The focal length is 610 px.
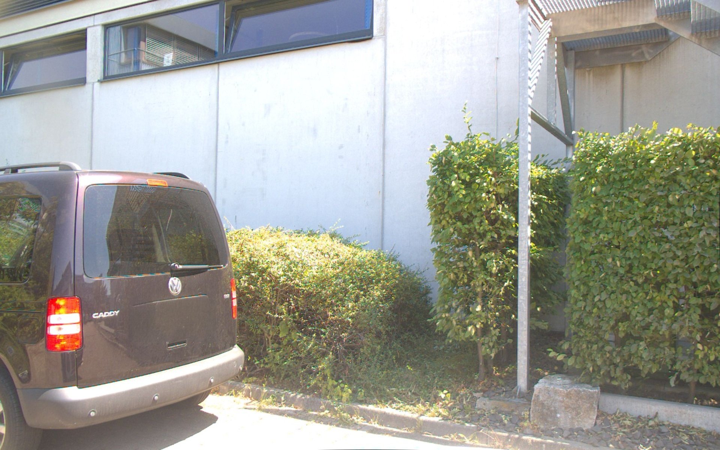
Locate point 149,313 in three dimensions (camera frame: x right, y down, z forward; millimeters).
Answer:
(-1407, 571, 3946)

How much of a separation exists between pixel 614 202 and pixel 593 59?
284 centimetres

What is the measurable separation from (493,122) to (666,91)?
72.5 inches

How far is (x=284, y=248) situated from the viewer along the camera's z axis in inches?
228

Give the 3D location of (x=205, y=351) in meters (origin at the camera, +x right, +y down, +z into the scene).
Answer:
(-1.08, 0.84, 4.10)

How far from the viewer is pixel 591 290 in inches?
174

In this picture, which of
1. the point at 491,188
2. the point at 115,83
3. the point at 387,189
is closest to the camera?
the point at 491,188

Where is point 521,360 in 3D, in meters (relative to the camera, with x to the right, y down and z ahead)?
(1.46, 1.24, 5.67)

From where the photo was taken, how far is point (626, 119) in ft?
21.3

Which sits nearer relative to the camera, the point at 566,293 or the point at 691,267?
the point at 691,267

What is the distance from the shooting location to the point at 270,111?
28.7ft

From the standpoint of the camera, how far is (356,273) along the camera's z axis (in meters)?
5.61

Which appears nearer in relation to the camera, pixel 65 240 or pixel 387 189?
pixel 65 240

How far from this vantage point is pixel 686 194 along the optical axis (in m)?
4.10

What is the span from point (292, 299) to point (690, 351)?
128 inches

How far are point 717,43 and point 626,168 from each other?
5.39ft

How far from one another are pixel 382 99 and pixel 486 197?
340cm

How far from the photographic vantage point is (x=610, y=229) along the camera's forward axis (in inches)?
171

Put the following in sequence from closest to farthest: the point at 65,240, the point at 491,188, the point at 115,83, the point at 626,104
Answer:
the point at 65,240 < the point at 491,188 < the point at 626,104 < the point at 115,83

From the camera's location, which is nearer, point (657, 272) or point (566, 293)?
point (657, 272)

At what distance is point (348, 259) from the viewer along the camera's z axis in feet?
18.3

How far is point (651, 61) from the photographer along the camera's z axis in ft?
20.9

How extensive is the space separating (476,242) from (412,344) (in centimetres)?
156
